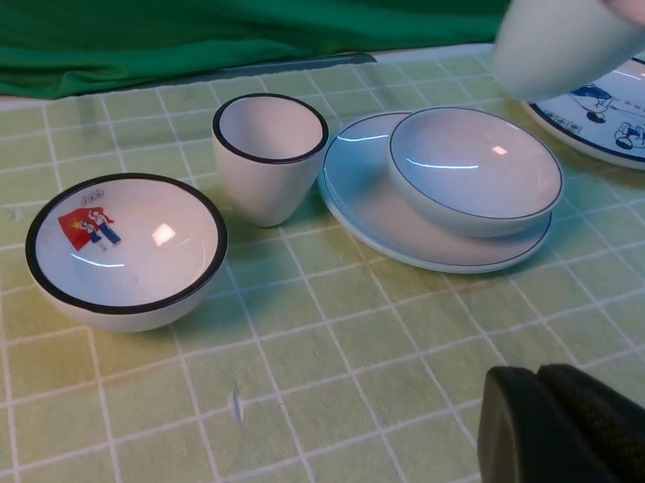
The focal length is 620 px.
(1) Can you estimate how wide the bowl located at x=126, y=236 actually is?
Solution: The estimated width of the bowl located at x=126, y=236 is 110 millimetres.
